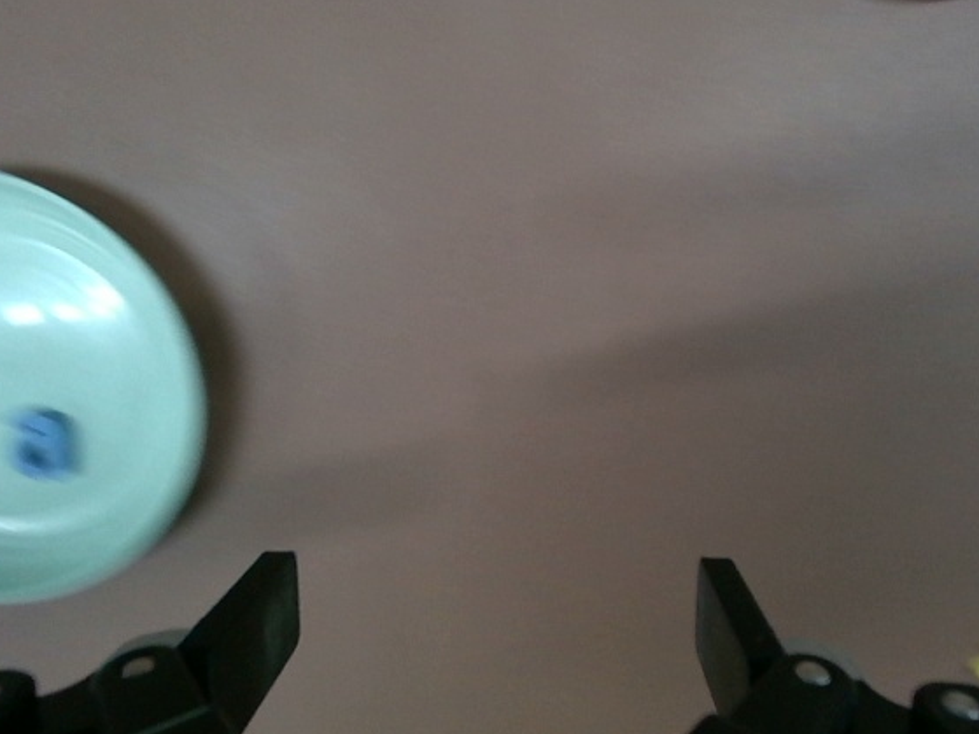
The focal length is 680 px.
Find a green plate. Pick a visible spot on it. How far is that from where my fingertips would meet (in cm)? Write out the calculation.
Where the fingertips would meet: at (498, 590), depth ≈ 16.4 cm
Green plate: at (90, 391), depth ≈ 32.1 cm
Forward = object depth - fingertip depth = 32.1 - 16.4 = 15.7 cm
Right of the fingertips ≈ -20.5 cm
Down from the fingertips ≈ -3.4 cm
Total distance = √(forward² + right² + down²) = √(15.7² + (-20.5)² + (-3.4)²) = 26.0 cm
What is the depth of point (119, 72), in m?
0.303
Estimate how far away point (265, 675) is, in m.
0.133
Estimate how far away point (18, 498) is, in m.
0.328
